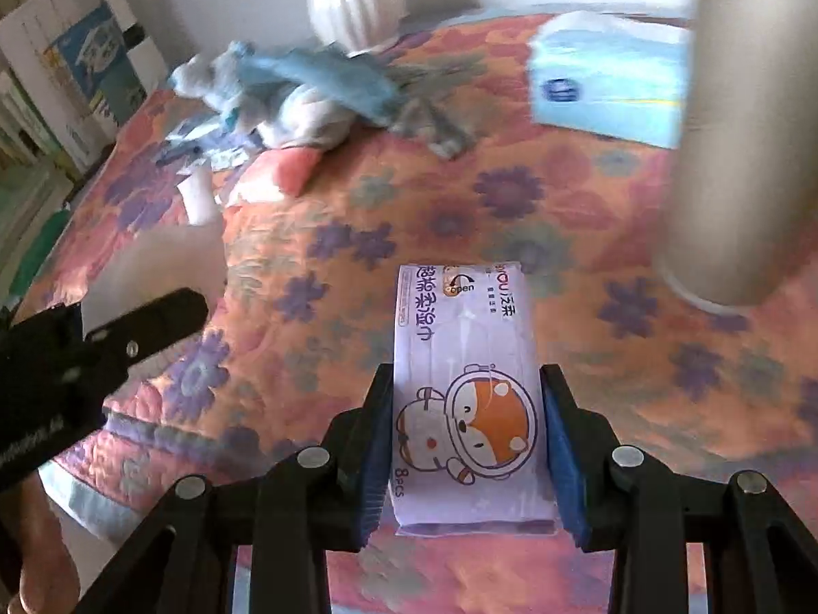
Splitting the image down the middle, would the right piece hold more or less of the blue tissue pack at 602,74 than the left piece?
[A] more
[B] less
A
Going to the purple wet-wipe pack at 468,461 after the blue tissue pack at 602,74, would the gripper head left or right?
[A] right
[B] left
B
